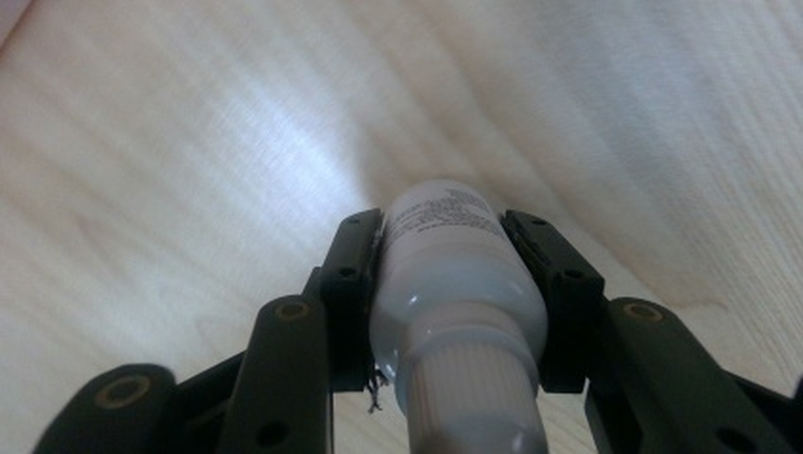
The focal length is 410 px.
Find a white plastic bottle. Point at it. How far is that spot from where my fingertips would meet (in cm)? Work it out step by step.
Where the fingertips would meet: pixel (433, 250), depth ≈ 11.2 cm
White plastic bottle: pixel (459, 313), depth ≈ 6.5 cm
Ahead = object depth - fingertip depth = 6.5 - 11.2 = -4.7 cm
Right of the fingertips ≈ 0.0 cm
Down from the fingertips ≈ 0.7 cm
Distance = sqrt(ahead^2 + right^2 + down^2) = sqrt((-4.7)^2 + 0.0^2 + 0.7^2) = 4.8 cm
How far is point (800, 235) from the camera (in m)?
0.12
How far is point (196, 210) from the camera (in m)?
0.12
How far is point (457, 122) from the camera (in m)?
0.11
